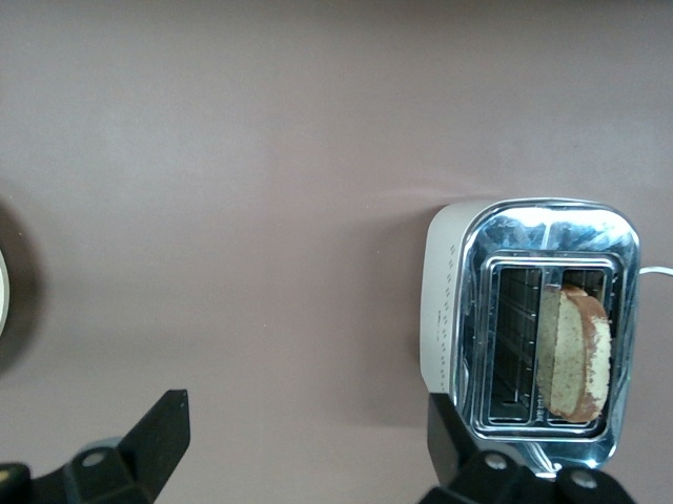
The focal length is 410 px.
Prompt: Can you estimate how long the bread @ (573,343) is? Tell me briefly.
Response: About 0.109 m, I think.

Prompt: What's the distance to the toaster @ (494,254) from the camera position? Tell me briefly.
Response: About 0.335 m.

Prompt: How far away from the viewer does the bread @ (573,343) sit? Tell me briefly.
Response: The camera is 0.318 m from the bread @ (573,343).

